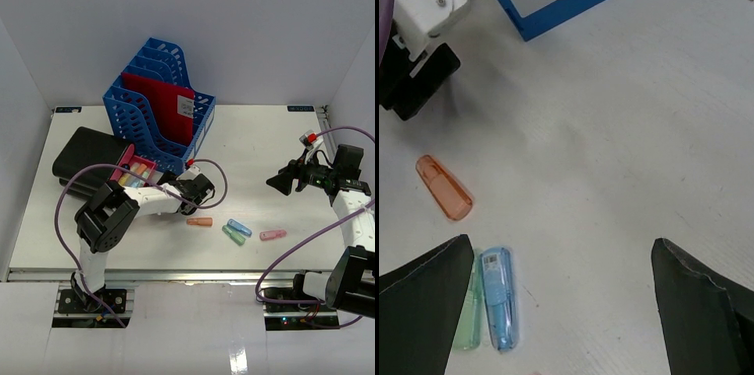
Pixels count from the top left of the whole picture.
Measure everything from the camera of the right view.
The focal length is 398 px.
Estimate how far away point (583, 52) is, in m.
0.39
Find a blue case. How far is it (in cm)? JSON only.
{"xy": [497, 297], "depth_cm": 32.7}
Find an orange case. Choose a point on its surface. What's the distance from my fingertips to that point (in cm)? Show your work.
Where the fingertips would meet: at (561, 247), depth ≈ 14.9 cm
Orange case: at (444, 188), depth ≈ 38.1 cm
Forward = object depth - fingertip depth = 38.1 - 14.9 = 23.2 cm
Right of the fingertips ≈ -12.2 cm
Down from the fingertips ≈ -3.2 cm
Distance = √(forward² + right² + down²) = √(23.2² + (-12.2)² + (-3.2)²) = 26.4 cm
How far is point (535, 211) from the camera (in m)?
0.36
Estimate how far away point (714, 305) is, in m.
0.09
